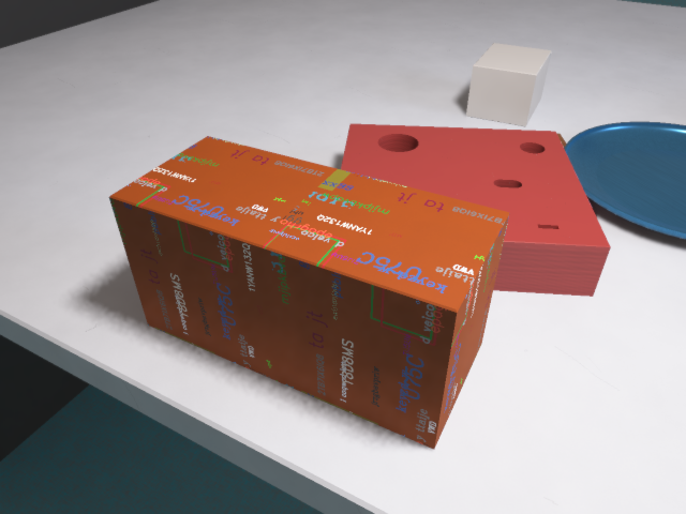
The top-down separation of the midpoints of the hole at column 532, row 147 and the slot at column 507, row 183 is 65 millimetres.
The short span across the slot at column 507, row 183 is 11 millimetres.
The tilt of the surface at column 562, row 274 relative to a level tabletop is 90°.
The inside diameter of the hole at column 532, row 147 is 20 millimetres.
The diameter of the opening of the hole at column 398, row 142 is 33 millimetres.
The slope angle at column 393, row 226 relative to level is 0°.
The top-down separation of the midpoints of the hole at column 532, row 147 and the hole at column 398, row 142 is 107 millimetres.
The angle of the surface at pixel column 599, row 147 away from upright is 75°.
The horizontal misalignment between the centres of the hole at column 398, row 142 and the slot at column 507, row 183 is 100 millimetres.
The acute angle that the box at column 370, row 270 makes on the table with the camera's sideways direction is 28°.
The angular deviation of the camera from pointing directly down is 52°.
